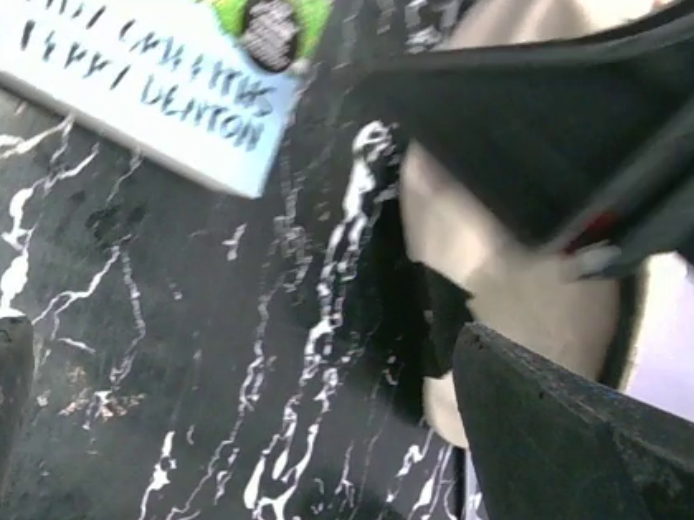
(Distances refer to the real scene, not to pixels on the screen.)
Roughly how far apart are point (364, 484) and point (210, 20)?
11.46 inches

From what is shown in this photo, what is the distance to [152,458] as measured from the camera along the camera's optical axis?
0.298 metres

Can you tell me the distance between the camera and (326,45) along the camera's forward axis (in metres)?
0.328

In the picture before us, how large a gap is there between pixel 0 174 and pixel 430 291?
0.705ft

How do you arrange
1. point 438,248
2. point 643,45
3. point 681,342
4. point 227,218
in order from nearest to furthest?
point 643,45 → point 227,218 → point 438,248 → point 681,342

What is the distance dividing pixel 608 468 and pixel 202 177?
0.652ft

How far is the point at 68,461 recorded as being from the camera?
26.4 cm

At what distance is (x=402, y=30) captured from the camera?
0.368m

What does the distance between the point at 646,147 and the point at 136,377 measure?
0.199 meters

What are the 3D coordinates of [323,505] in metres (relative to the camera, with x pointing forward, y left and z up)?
(0.403, 0.015, -0.138)

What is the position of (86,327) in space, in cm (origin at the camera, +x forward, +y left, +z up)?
(25.9, 9.8, -2.6)

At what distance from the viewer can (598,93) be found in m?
0.205

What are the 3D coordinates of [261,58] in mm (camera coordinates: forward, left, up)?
(269, 33, 77)

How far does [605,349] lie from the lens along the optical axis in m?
0.385

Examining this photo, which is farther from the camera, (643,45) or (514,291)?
(514,291)

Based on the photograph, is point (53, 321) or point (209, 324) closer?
point (53, 321)

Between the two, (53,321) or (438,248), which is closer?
(53,321)

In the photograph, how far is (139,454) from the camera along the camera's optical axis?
0.956 feet

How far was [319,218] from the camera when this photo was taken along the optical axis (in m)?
0.350

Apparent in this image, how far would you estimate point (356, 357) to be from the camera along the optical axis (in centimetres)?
39.7

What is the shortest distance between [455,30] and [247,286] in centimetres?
19.0

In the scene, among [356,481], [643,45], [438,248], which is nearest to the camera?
[643,45]

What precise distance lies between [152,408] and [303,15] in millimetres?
171
